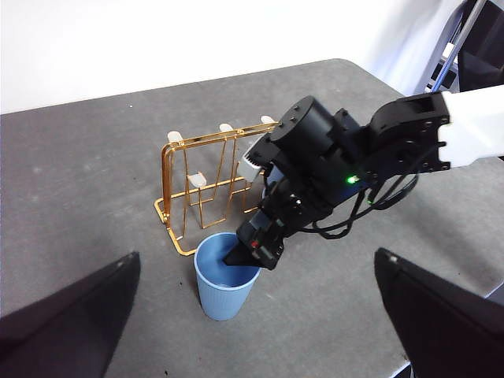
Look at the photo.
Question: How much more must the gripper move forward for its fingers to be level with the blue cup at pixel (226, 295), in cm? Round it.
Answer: Around 24 centimeters to go.

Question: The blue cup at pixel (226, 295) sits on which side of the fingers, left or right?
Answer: For the blue cup at pixel (226, 295), it's left.

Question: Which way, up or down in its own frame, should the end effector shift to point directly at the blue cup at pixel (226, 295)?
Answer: You'd move down.

